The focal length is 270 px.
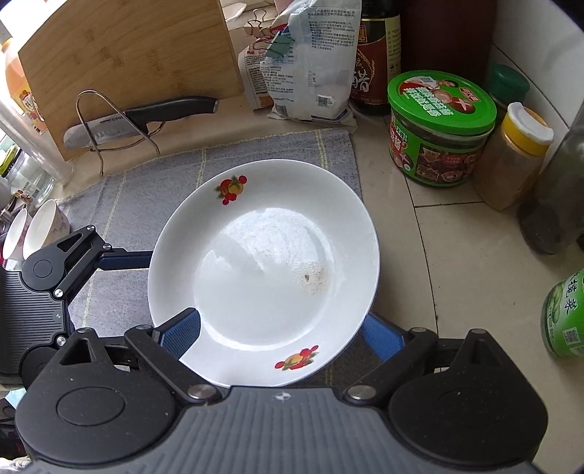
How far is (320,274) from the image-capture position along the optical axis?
178 mm

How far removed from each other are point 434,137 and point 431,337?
170 mm

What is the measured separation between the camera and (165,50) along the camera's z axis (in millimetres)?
237

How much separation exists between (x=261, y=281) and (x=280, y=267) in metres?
0.018

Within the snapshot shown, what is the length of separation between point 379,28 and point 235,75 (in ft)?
0.552

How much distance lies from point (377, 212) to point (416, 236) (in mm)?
42

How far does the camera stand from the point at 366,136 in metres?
0.277

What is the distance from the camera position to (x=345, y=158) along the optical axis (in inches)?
10.47

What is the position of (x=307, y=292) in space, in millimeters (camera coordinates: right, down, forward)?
(17, 29, 183)

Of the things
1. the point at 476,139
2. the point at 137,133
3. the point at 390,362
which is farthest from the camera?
the point at 137,133

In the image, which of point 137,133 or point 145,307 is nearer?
point 145,307

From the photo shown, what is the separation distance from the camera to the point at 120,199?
1.104ft

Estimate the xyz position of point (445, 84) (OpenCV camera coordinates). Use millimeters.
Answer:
(151, -154, 184)

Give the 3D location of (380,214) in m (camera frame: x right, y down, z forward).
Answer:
(0.089, -0.032, 0.235)

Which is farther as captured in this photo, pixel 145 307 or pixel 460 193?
pixel 145 307

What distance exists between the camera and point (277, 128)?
0.313 m

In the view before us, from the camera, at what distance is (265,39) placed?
10.43 inches

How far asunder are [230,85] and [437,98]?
22.6 cm

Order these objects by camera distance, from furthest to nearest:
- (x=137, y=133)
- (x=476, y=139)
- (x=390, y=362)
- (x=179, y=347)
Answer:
(x=137, y=133)
(x=476, y=139)
(x=179, y=347)
(x=390, y=362)

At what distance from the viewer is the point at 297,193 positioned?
7.97 inches

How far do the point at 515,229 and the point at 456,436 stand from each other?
255mm

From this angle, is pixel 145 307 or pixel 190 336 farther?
pixel 145 307

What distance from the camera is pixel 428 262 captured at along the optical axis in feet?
0.677
